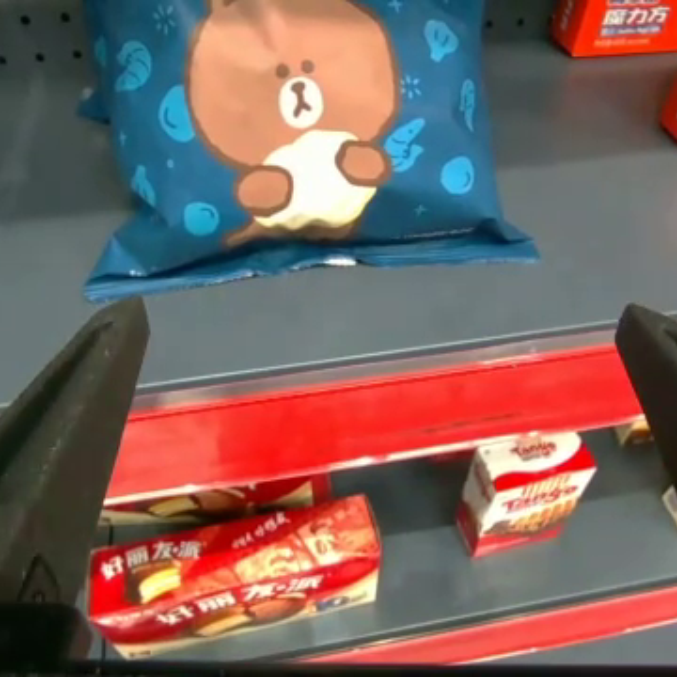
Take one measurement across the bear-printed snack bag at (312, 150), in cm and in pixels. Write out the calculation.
True size ≈ 16.4 cm
Edges: (115, 150), (489, 150)
Apparent size = 489 - 115 = 374 px
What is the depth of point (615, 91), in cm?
42.1
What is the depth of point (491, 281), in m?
0.29
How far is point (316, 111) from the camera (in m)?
0.25
